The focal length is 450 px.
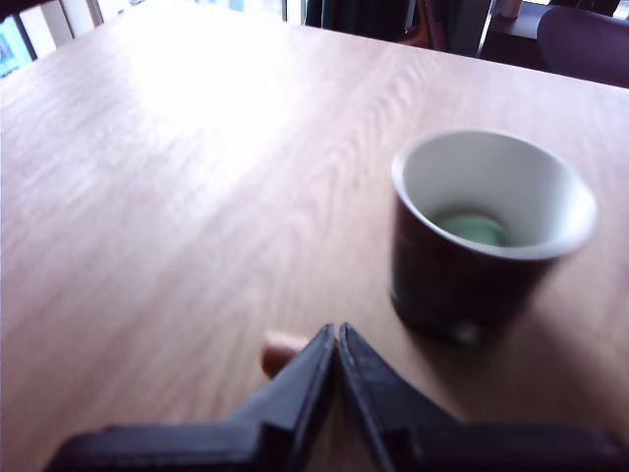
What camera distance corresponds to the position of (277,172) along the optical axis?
31.5 centimetres

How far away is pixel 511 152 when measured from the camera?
21.7cm

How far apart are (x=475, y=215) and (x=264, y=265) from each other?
0.119m

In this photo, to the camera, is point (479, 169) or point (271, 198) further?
point (271, 198)

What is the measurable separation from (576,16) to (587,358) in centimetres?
125.9

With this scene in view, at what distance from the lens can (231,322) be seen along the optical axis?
0.758 feet

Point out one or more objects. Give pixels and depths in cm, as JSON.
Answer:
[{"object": "mint green capsule", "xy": [474, 229], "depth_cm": 22.6}]

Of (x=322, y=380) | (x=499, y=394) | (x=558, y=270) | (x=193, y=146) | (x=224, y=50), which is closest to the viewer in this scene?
(x=322, y=380)

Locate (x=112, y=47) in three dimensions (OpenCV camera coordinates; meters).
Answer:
(-0.196, -0.184, 0.437)

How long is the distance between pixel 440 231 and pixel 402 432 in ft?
0.386

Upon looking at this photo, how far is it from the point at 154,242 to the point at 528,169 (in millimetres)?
207

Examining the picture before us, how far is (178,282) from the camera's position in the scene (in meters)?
0.247

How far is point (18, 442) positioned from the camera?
0.615 feet

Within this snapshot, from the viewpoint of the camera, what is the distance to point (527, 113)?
37.7 cm

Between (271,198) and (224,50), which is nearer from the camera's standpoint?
(271,198)

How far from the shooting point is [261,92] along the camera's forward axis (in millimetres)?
389

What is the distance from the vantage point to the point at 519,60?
151.2 centimetres

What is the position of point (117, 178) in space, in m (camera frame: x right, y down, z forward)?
(-0.133, -0.039, 0.305)
